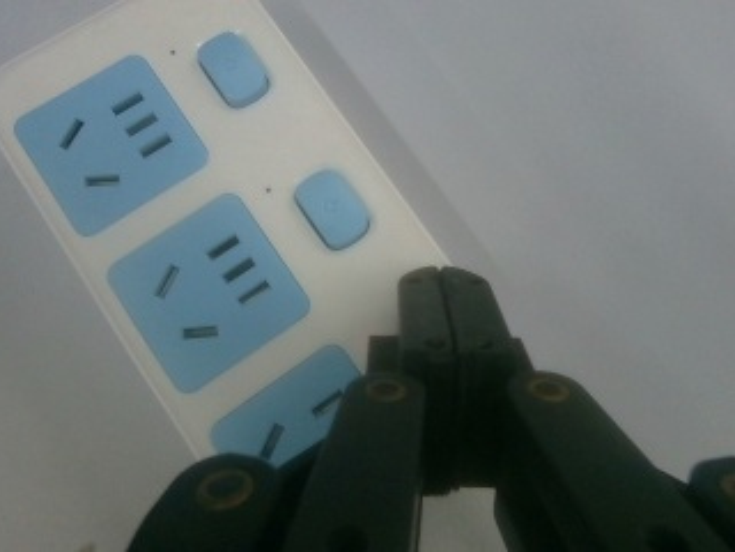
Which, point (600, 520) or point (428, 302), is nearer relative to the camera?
point (600, 520)

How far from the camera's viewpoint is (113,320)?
0.113 metres

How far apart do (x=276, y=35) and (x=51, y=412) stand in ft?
0.378

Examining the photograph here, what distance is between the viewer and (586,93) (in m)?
0.153

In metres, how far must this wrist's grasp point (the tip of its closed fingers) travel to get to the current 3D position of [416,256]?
0.012

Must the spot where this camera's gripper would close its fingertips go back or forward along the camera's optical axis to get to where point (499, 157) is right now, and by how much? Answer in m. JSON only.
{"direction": "forward", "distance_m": 0.038}

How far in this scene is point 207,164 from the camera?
4.65 inches

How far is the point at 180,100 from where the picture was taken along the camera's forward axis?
121 mm

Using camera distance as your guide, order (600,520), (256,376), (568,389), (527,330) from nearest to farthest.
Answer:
(600,520)
(568,389)
(256,376)
(527,330)

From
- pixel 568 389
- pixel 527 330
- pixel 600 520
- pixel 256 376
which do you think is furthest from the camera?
pixel 527 330

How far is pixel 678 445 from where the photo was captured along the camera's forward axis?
13.7 centimetres

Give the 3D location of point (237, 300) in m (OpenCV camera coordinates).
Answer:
(-0.029, 0.005, 0.113)

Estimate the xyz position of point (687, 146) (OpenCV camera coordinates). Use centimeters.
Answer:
(10.1, -4.1, 15.1)

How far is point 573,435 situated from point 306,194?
78mm

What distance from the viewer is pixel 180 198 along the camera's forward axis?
0.117 m

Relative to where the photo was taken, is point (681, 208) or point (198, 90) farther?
point (681, 208)

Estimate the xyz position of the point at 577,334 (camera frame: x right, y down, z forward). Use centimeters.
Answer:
(6.1, 1.7, 14.2)

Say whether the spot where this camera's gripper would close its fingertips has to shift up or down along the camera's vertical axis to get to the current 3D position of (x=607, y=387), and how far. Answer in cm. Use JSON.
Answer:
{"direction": "down", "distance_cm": 2.6}

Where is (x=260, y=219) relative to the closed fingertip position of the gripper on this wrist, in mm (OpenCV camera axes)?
(-39, -19, 4)

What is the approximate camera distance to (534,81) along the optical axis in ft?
0.503

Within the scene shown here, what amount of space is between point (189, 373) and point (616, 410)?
0.377 ft

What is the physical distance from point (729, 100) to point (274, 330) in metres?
0.158

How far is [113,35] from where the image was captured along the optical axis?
123 millimetres

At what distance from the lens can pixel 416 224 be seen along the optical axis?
0.116 metres

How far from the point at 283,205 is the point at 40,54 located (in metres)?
0.070

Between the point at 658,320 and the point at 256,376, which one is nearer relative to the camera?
the point at 256,376

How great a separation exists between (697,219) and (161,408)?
0.166 metres
